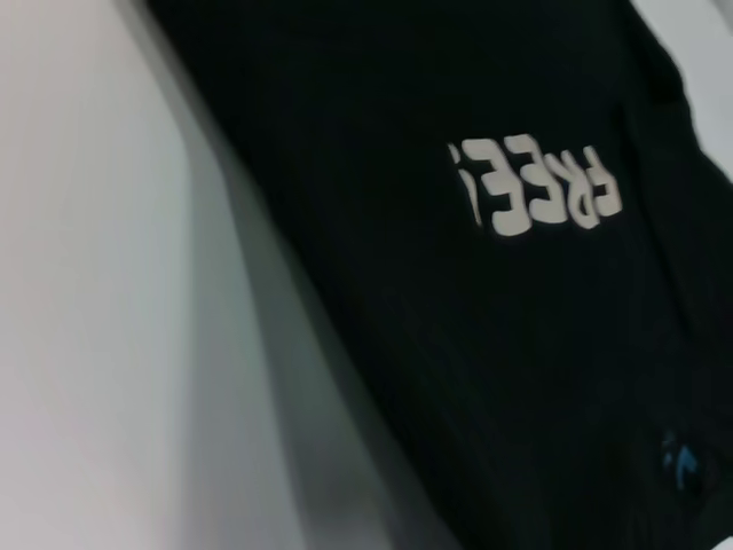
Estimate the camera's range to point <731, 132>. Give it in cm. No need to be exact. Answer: 69 cm.
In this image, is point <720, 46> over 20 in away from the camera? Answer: Yes.
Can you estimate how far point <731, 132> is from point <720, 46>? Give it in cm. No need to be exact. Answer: 18 cm.
